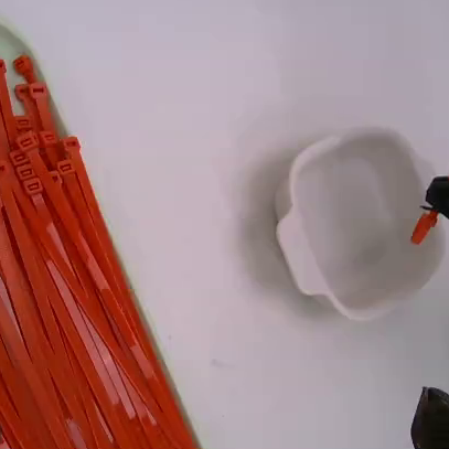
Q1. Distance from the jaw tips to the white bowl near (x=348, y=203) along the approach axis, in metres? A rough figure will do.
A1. About 0.31m, forward only.

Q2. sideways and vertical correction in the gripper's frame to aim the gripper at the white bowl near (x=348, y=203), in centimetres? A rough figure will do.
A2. It's 14cm to the right and 6cm down.

